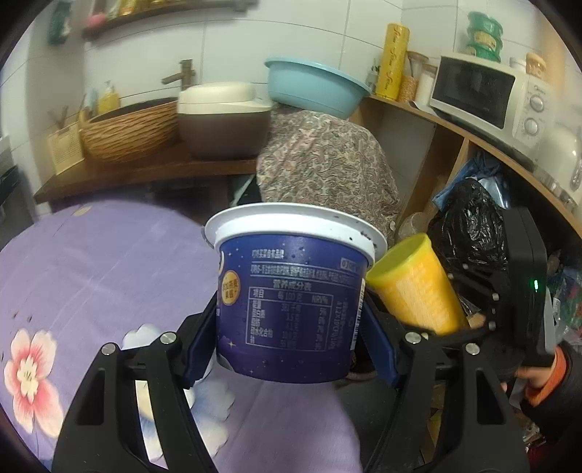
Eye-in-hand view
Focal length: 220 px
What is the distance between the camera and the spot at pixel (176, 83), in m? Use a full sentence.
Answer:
The z-distance from the camera to the spot at pixel (176, 83) is 0.650 m.
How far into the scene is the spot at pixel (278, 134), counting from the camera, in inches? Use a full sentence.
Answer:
The camera sees the spot at pixel (278, 134) at a depth of 22.7 in.
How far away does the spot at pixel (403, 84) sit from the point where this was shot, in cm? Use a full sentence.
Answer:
The distance between the lens and the spot at pixel (403, 84) is 66.3 cm.
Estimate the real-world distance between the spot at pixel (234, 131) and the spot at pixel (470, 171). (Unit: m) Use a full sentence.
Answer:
The direct distance between the spot at pixel (234, 131) and the spot at pixel (470, 171) works out to 0.627 m.
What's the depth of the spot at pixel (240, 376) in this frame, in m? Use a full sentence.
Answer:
The camera sees the spot at pixel (240, 376) at a depth of 0.165 m.
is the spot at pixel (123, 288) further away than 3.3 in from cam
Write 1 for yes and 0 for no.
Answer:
1
